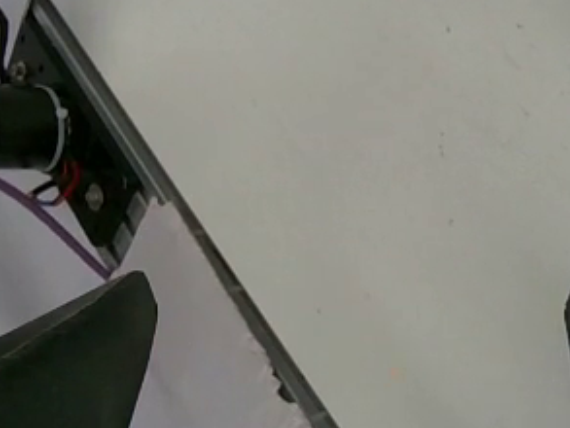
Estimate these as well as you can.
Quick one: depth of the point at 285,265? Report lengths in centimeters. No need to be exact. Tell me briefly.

From the viewpoint of this photo, the point at 285,265 is 44 cm away.

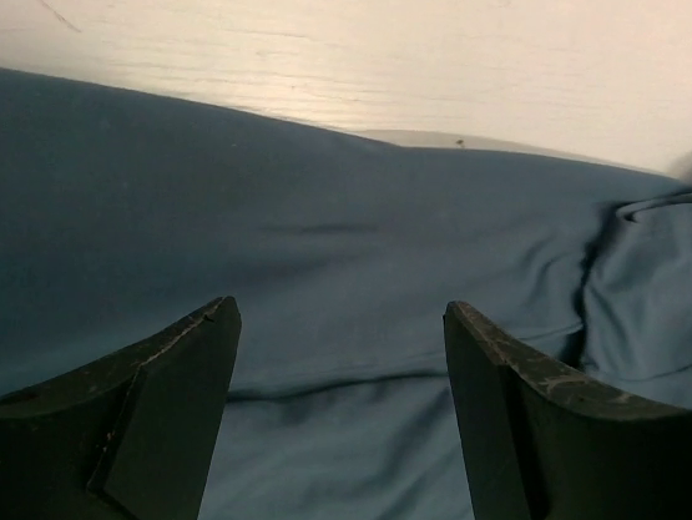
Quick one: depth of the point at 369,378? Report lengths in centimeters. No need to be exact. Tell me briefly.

From the viewpoint of this photo, the point at 369,378 is 25 cm away.

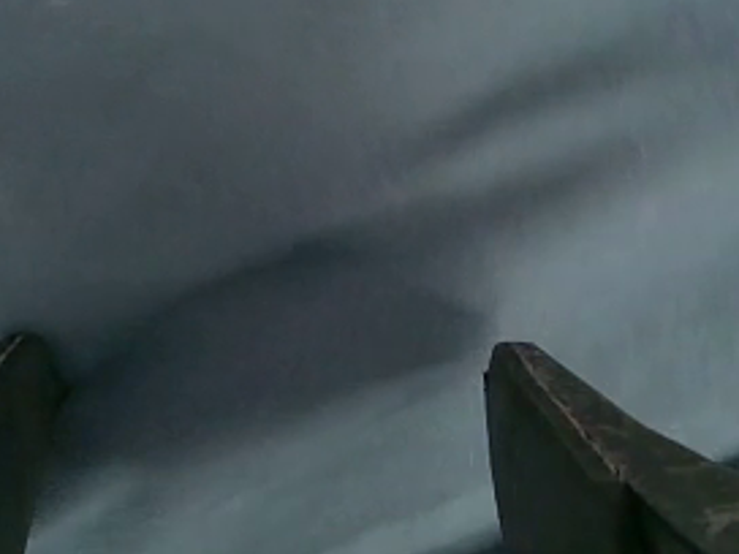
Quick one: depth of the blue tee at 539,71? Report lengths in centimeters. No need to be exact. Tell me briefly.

From the viewpoint of this photo, the blue tee at 539,71 is 15 cm away.

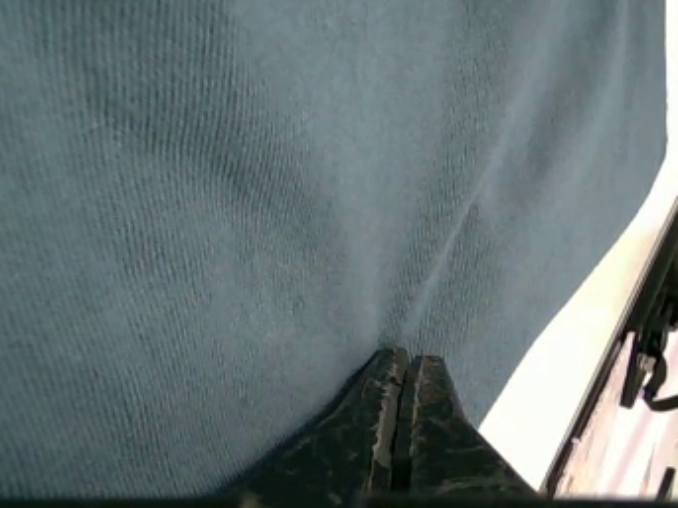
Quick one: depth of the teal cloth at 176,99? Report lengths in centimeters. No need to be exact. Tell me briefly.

From the viewpoint of this photo, the teal cloth at 176,99 is 7 cm away.

